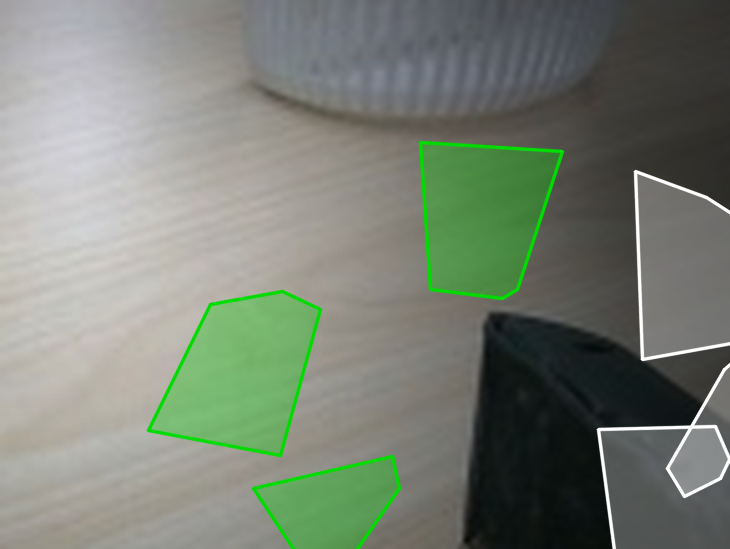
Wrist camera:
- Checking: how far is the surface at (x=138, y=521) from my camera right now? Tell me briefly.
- Roughly 0.189 m.
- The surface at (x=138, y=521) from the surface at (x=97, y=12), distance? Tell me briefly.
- I'd say 0.319 m.
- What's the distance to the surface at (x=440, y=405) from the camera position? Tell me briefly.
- 0.231 m from the camera.
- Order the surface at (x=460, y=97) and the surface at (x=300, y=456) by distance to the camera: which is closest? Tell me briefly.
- The surface at (x=300, y=456) is in front.
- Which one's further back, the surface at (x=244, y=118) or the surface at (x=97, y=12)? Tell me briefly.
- The farther one is the surface at (x=97, y=12).
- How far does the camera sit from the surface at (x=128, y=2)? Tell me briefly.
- That's 0.469 m.
